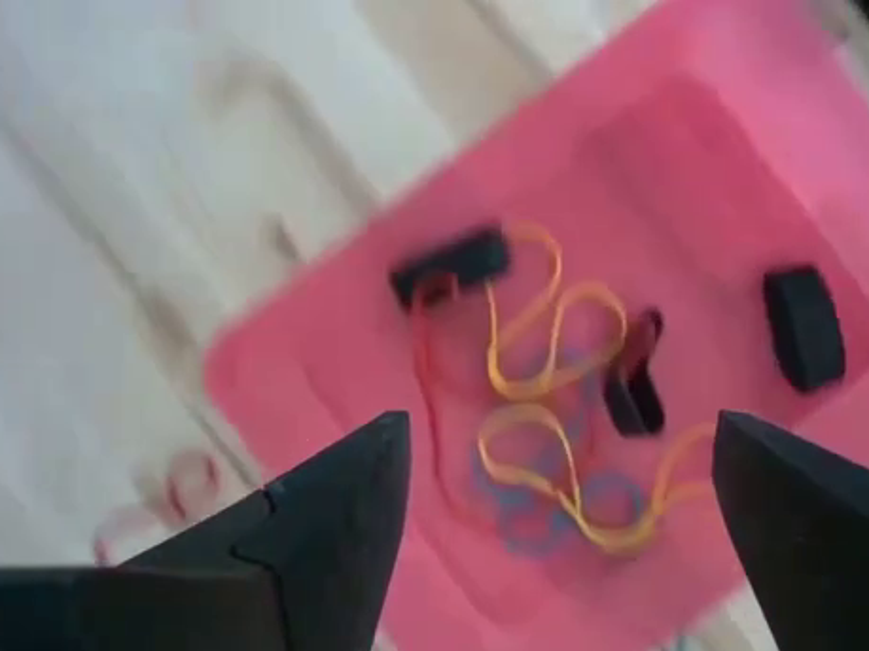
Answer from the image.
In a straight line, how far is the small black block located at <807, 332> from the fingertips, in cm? ~19.5 cm
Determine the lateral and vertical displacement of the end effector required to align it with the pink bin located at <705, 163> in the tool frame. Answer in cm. right: 7.7 cm / up: 3.2 cm
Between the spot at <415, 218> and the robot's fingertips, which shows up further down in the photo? the robot's fingertips
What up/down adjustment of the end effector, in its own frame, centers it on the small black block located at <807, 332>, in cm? down: 3.4 cm
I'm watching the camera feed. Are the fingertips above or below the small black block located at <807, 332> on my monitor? below
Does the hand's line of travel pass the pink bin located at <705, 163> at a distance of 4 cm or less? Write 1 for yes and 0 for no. 0
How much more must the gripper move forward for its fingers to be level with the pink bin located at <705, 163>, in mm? ~201 mm
